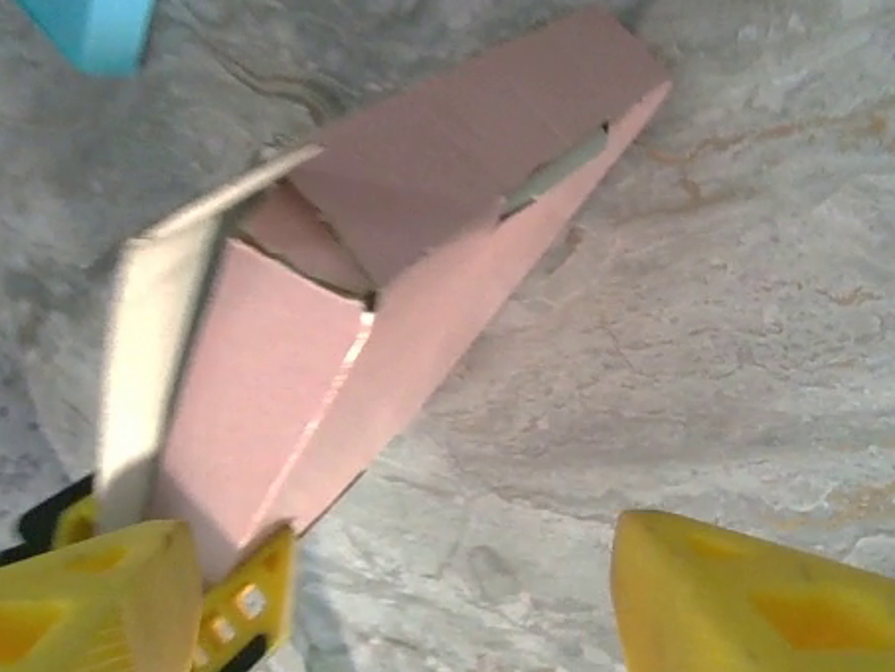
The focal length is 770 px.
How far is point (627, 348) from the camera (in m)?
0.271
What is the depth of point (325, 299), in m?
0.132
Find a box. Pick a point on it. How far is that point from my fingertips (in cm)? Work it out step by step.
Where the fingertips would meet: pixel (406, 554), depth ≈ 9.3 cm
Box: pixel (348, 265), depth ≈ 13.3 cm
Ahead = object depth - fingertip depth = 13.3 - 9.3 = 4.0 cm
Right of the fingertips ≈ -0.9 cm
Down from the fingertips ≈ -3.5 cm
Distance = sqrt(ahead^2 + right^2 + down^2) = sqrt(4.0^2 + (-0.9)^2 + (-3.5)^2) = 5.4 cm
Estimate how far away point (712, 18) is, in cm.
21.1
